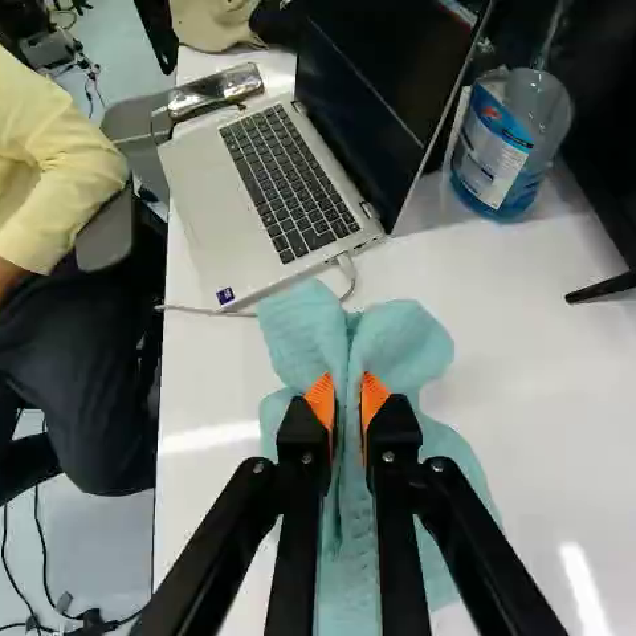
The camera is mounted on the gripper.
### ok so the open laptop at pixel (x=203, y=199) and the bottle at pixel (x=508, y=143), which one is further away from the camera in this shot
the open laptop

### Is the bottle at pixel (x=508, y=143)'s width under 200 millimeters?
yep

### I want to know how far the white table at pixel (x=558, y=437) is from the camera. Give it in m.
0.285 meters

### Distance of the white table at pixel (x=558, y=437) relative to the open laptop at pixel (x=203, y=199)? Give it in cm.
49.1 centimeters

